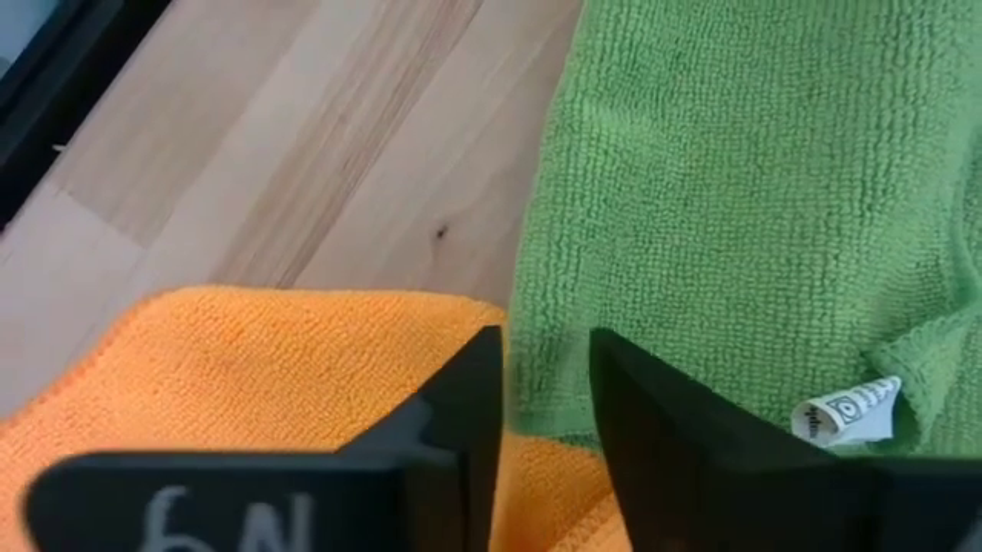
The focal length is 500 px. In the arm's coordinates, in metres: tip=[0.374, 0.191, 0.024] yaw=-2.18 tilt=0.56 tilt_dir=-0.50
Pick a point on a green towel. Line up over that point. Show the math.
Green towel: pixel (755, 229)
Where the gripper would land: (537, 363)
Gap right in the picture ≈ 0.055 m
Gap up in the picture ≈ 0.033 m
Picture right, in the arm's axes = (cos(yaw), sin(yaw)) = (cos(-2.18), sin(-2.18)) = (-0.572, -0.820)
Picture up, in the arm's axes = (-sin(yaw), cos(yaw)) = (0.820, -0.572)
Move = gap right × picture right + gap up × picture up = 0.055 × (-0.572, -0.820) + 0.033 × (0.820, -0.572) = (-0.004, -0.064) m
Goal = tip + move = (0.374, 0.191) + (-0.004, -0.064) = (0.370, 0.127) m
Length of the move = √((-0.004)² + (-0.064)²) = 0.064 m
Already lined up (within 0.02 m)? 0.064 ≥ 0.02, so no
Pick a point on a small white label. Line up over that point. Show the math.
Small white label: pixel (840, 419)
Where the gripper would land: (537, 363)
Gap right in the picture ≈ 0.067 m
Gap up in the picture ≈ -0.012 m
Picture right, in the arm's axes = (cos(yaw), sin(yaw)) = (cos(-2.18), sin(-2.18)) = (-0.572, -0.820)
Picture up, in the arm's axes = (-sin(yaw), cos(yaw)) = (0.820, -0.572)
Move = gap right × picture right + gap up × picture up = 0.067 × (-0.572, -0.820) + (-0.012) × (0.820, -0.572) = (-0.048, -0.048) m
Goal = tip + move = (0.374, 0.191) + (-0.048, -0.048) = (0.326, 0.143) m
Length of the move = √((-0.048)² + (-0.048)²) = 0.068 m
Already lined up (within 0.02 m)? 0.068 ≥ 0.02, so no
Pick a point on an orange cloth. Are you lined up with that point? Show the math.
Orange cloth: pixel (230, 368)
Where the gripper would land: (537, 363)
Gap right in the picture ≈ -0.078 m
Gap up in the picture ≈ -0.001 m
Picture right, in the arm's axes = (cos(yaw), sin(yaw)) = (cos(-2.18), sin(-2.18)) = (-0.572, -0.820)
Picture up, in the arm's axes = (-sin(yaw), cos(yaw)) = (0.820, -0.572)
Move = gap right × picture right + gap up × picture up = -0.078 × (-0.572, -0.820) + (-0.001) × (0.820, -0.572) = (0.044, 0.065) m
Goal = tip + move = (0.374, 0.191) + (0.044, 0.065) = (0.418, 0.256) m
Length of the move = √(0.044² + 0.065²) = 0.078 m
Lined up (within 0.02 m)? 0.078 ≥ 0.02, so no
